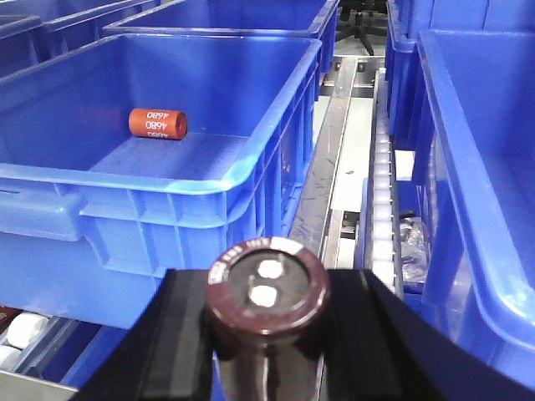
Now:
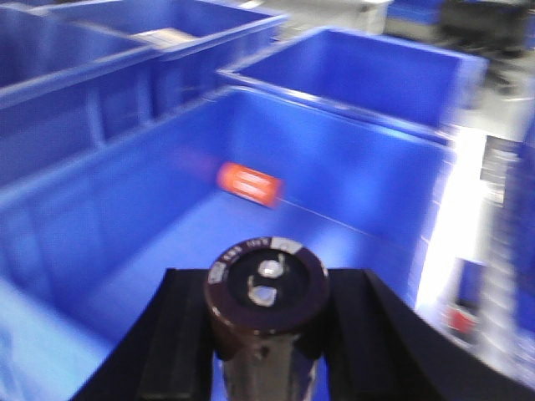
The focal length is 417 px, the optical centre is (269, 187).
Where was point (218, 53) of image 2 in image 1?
[104, 24]
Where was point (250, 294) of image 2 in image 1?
moved
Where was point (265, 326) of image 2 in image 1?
moved
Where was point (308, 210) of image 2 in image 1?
[215, 134]
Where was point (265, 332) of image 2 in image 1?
moved
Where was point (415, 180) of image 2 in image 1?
[290, 76]
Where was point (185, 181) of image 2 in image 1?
[90, 117]
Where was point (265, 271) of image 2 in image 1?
moved
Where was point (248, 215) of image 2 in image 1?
[161, 146]
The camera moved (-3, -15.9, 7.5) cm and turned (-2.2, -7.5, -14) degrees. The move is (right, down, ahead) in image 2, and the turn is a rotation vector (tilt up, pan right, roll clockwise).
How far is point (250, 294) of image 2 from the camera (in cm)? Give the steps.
Match in image 1: it moved, so can't triangulate
Depth by eye ≈ 9.8 cm
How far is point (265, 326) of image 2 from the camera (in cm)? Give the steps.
Match in image 1: it moved, so can't triangulate
Depth by eye ≈ 9.1 cm
